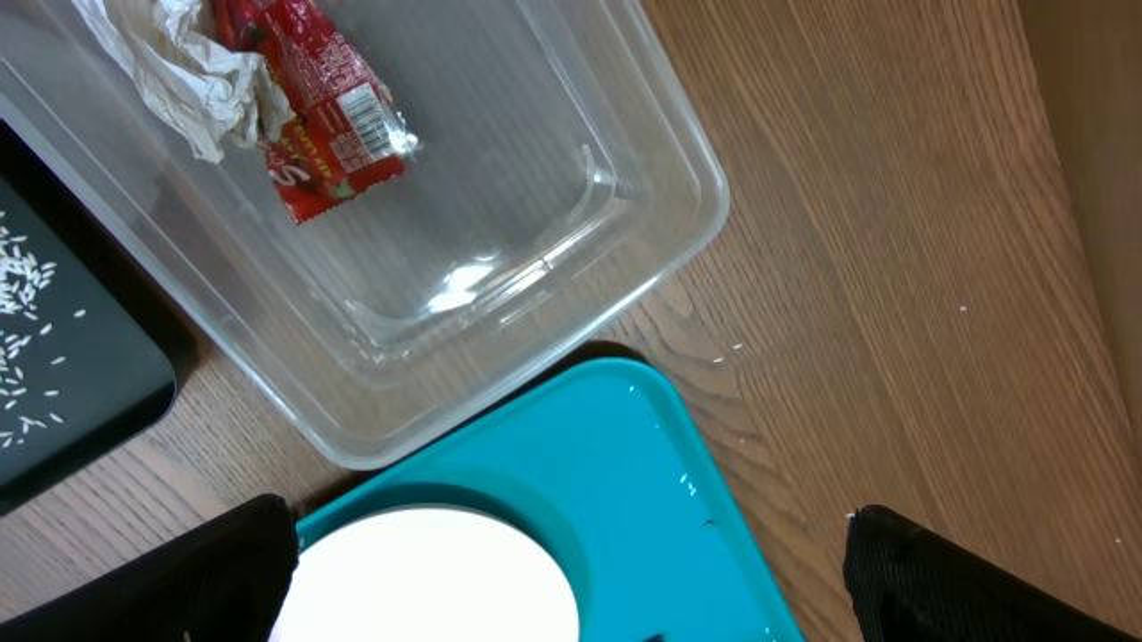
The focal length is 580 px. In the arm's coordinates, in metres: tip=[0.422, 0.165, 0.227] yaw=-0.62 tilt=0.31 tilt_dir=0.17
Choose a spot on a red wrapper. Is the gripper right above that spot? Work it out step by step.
Red wrapper: pixel (339, 148)
Going straight down, the gripper lands at: (478, 284)
Error right in the picture ~ -0.061 m
Error up in the picture ~ 0.068 m
Picture right, in the arm's axes = (cos(yaw), sin(yaw)) = (cos(-0.62), sin(-0.62)) = (0.814, -0.581)
Picture up, in the arm's axes = (-sin(yaw), cos(yaw)) = (0.581, 0.814)
Move = error right * picture right + error up * picture up = -0.061 * (0.814, -0.581) + 0.068 * (0.581, 0.814) = (-0.010, 0.091) m
New position = tip + move = (0.422, 0.165) + (-0.010, 0.091) = (0.412, 0.256) m
Length of the move = sqrt((-0.010)**2 + 0.091**2) = 0.092 m
Lined up (within 0.02 m)? 0.092 >= 0.02, so no
